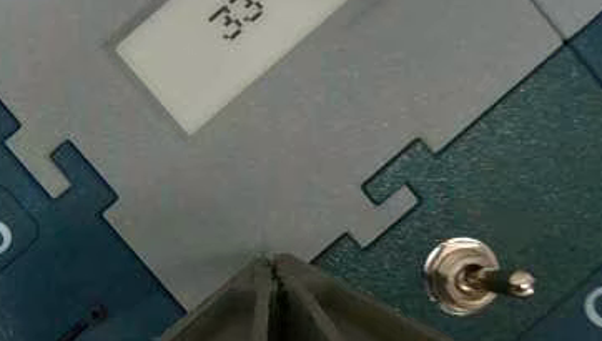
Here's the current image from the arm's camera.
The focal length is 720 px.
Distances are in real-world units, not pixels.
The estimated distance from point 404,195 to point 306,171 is 2.2cm.
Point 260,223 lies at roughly 15.4cm from the camera.
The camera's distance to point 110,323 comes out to 15.0cm.
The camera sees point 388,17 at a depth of 15.5cm.
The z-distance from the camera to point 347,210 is 15.6cm.
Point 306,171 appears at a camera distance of 15.4cm.
